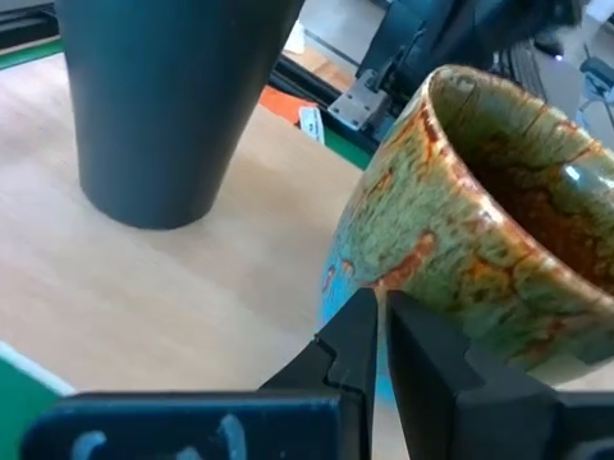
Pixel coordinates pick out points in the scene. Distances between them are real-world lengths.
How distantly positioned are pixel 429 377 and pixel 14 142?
0.674ft

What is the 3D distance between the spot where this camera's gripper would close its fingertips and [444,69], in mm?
80

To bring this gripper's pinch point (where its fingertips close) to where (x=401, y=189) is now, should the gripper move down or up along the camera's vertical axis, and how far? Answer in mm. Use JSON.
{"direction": "up", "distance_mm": 31}

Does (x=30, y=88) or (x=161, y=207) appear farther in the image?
(x=30, y=88)

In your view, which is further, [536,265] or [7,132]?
[7,132]

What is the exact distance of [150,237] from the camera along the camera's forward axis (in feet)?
0.619

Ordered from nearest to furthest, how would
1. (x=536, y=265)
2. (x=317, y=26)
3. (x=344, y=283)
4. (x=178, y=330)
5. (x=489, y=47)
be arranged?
1. (x=536, y=265)
2. (x=344, y=283)
3. (x=178, y=330)
4. (x=489, y=47)
5. (x=317, y=26)

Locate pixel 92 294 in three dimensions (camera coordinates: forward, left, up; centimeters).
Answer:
(16.4, 8.1, -2.5)

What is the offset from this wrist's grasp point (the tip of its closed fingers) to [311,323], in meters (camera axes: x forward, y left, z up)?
(0.082, 0.018, -0.023)

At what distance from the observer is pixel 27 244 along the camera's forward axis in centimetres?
16.8

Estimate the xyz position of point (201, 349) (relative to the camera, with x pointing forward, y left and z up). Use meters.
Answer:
(0.165, 0.041, -0.047)

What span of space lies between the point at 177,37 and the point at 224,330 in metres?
0.110

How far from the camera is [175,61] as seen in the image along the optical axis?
0.124 metres

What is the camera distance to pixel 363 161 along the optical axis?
533 millimetres

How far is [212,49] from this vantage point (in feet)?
0.404

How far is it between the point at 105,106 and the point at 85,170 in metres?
0.046

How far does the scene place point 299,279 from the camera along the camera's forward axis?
0.203 m

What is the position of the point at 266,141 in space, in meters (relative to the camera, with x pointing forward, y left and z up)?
(0.260, 0.024, 0.055)

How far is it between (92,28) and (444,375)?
12.9cm

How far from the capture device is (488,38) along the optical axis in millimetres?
187

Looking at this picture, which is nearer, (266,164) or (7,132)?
(7,132)

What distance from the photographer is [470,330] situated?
9.8cm

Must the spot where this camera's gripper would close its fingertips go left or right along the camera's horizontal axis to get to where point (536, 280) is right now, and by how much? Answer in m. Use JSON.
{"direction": "right", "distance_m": 0.029}

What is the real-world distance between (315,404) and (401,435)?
160 mm

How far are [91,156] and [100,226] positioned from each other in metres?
0.031

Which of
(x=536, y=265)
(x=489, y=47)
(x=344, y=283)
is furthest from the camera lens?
(x=489, y=47)

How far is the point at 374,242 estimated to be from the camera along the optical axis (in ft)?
0.381
